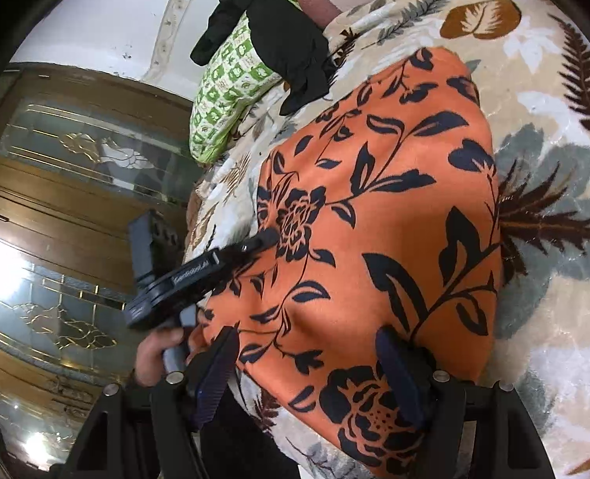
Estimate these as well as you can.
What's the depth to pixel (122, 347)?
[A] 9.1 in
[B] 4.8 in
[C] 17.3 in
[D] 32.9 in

[D] 32.9 in

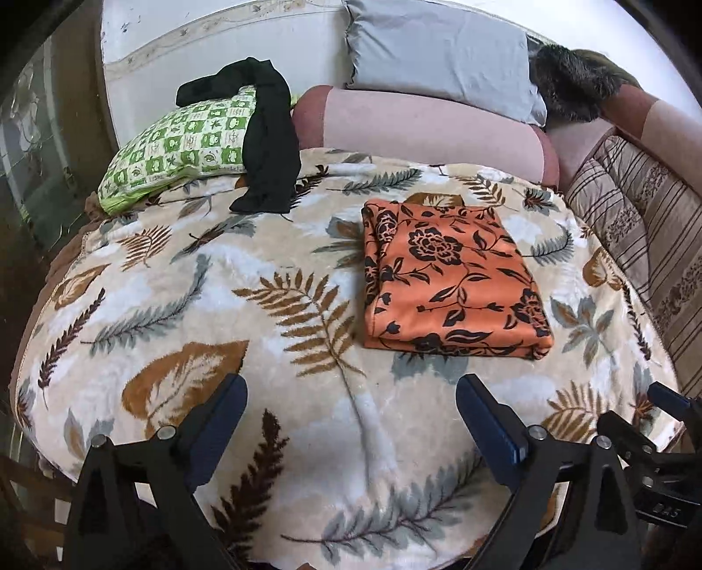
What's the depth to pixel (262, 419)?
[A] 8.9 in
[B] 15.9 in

[A] 8.9 in

